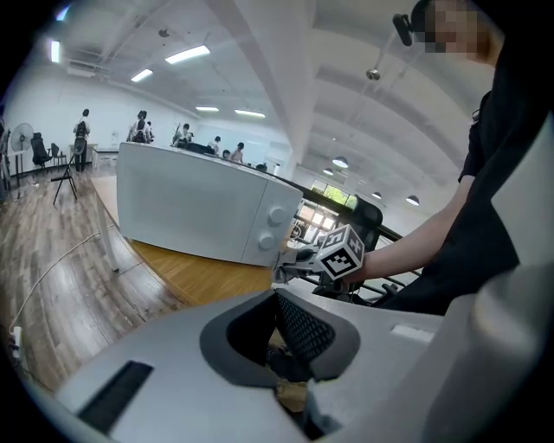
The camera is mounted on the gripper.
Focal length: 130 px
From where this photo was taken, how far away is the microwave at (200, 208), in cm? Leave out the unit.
27
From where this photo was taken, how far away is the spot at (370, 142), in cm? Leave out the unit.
298
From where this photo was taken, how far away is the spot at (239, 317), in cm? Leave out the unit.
6
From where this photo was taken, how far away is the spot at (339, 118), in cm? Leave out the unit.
281
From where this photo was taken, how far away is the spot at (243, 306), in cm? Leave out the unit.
7
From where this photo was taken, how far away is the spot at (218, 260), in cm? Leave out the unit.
34
